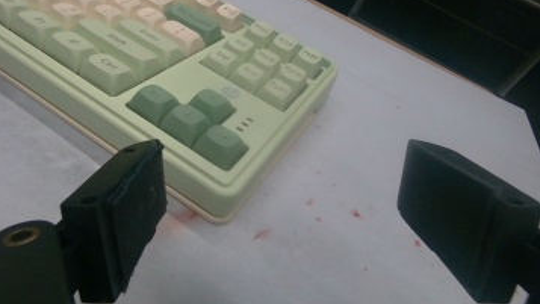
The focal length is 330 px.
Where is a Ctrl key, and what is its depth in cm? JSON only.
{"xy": [105, 70], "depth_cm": 15.1}
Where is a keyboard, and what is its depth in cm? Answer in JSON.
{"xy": [144, 56], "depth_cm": 16.6}
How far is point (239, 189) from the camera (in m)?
0.14
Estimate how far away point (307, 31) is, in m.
0.36
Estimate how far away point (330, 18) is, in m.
0.42
